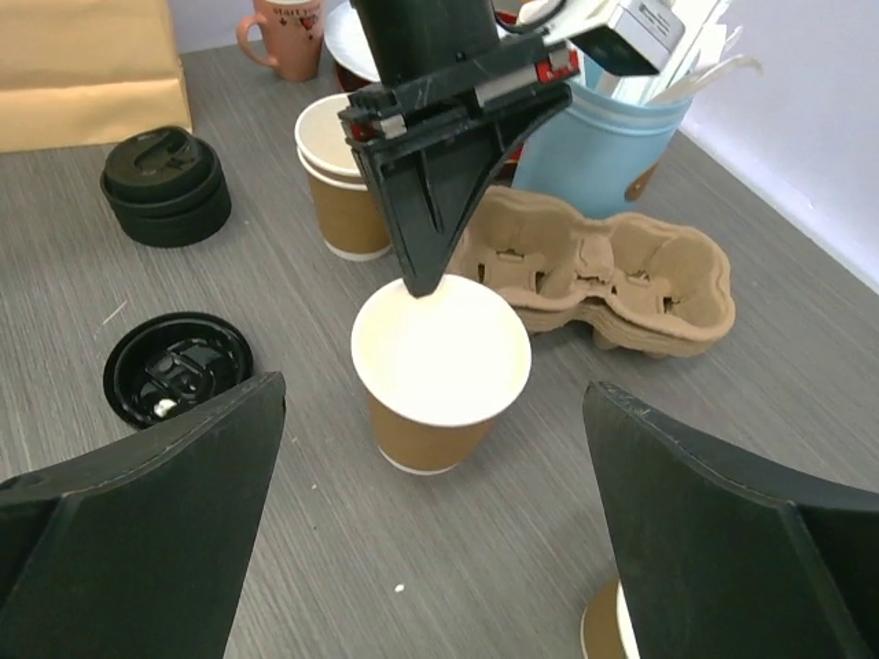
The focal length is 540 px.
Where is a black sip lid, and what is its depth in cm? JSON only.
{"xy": [162, 181], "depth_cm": 39.6}
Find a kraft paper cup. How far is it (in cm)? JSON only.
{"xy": [349, 218], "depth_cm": 39.7}
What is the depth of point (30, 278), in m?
0.40
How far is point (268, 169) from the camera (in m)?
0.50
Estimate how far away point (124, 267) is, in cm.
41.6
